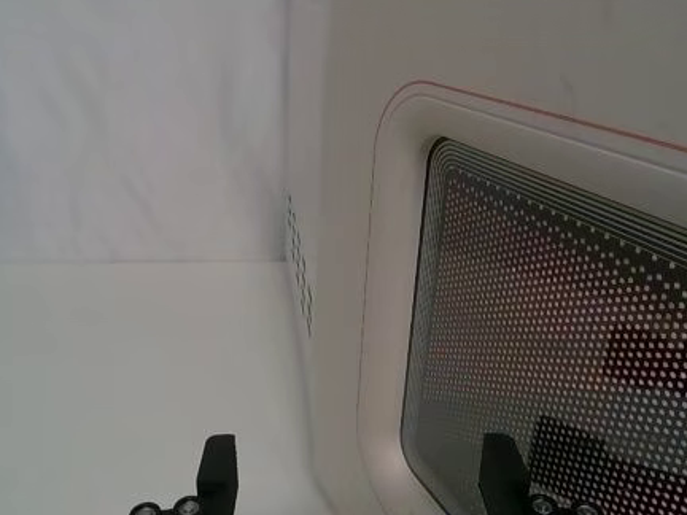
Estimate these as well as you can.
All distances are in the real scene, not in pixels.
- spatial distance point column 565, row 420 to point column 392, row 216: 8.3cm
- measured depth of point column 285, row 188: 54.1cm
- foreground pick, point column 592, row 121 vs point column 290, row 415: point column 592, row 121
